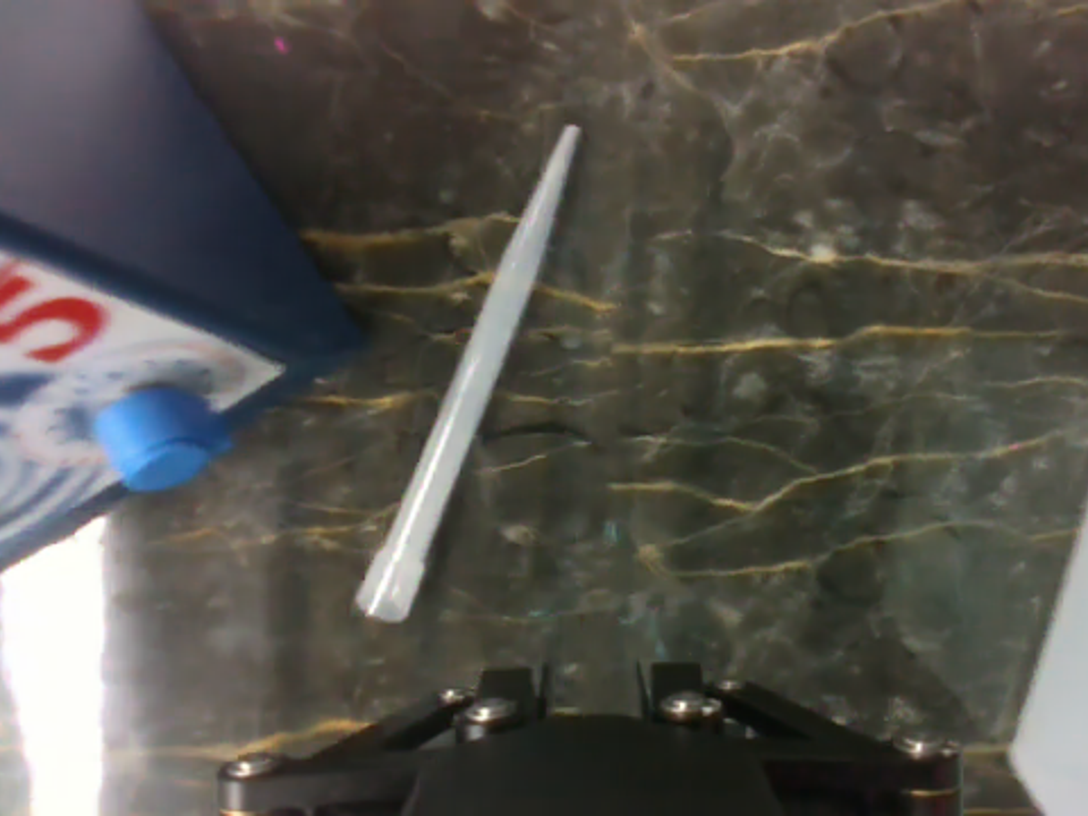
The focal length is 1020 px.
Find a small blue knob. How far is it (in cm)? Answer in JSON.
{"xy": [159, 429], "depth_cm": 21.9}
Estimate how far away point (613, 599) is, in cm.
30.7
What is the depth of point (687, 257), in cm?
29.0
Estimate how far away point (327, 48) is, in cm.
28.1
